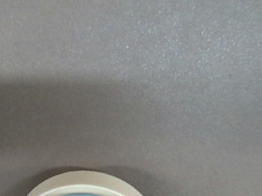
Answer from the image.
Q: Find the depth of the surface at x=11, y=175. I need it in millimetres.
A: 154
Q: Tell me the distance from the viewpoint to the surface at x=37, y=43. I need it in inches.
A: 6
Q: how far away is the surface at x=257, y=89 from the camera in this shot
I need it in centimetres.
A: 16
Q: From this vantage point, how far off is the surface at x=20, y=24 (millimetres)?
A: 152
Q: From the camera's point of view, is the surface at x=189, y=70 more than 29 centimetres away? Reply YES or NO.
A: NO
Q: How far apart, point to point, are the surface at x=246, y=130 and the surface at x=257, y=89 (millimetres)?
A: 18
